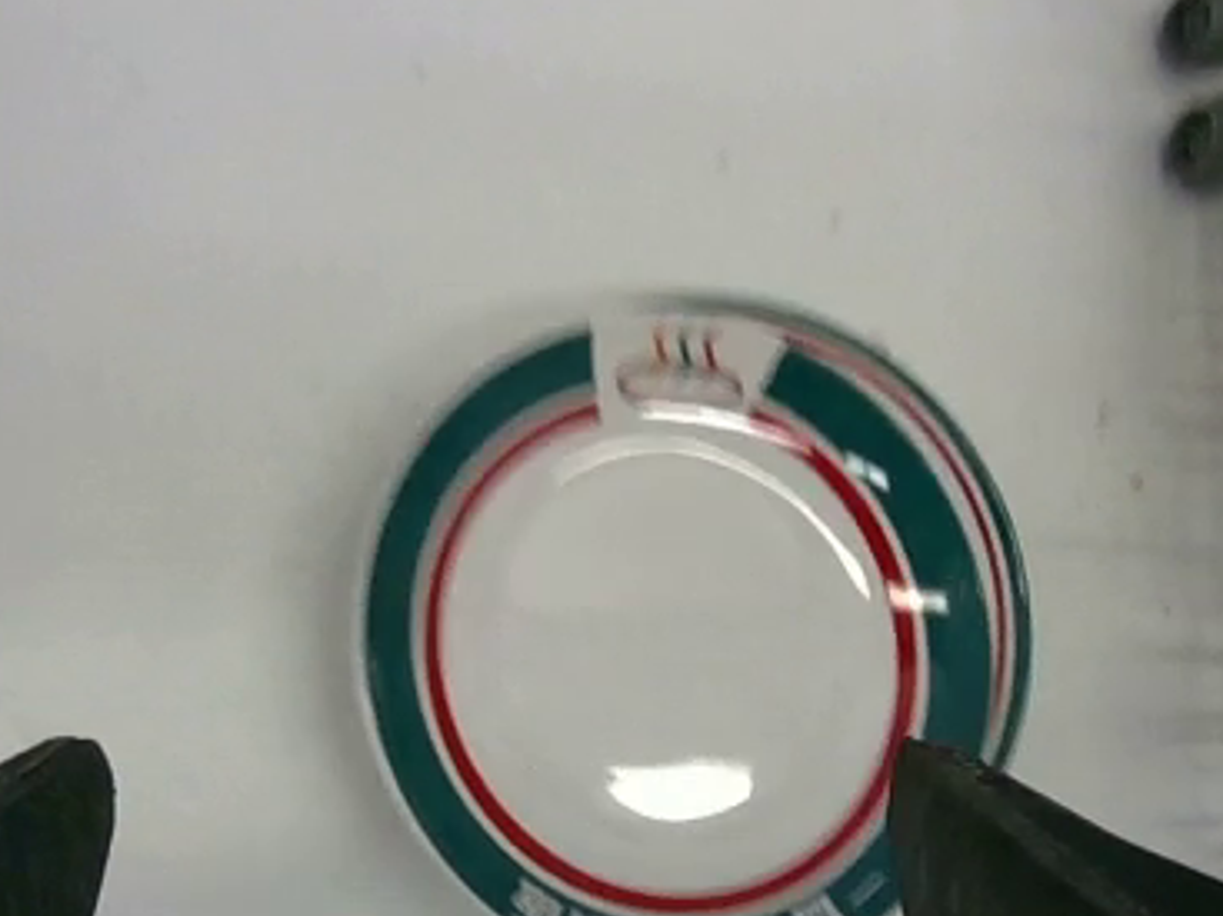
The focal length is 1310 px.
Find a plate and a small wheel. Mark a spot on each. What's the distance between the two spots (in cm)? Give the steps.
Plate: at (694, 564), depth ≈ 41.5 cm
Small wheel: at (1214, 141), depth ≈ 47.1 cm
Offset across the image ≈ 25.2 cm
Depth offset = 47.1 − 41.5 = 5.6 cm
Total distance = √(offset across the image² + depth offset²) = √(25.2² + 5.6²) = 25.8 cm
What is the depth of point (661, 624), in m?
0.411
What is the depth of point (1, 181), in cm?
39.9
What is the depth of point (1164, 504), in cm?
46.5
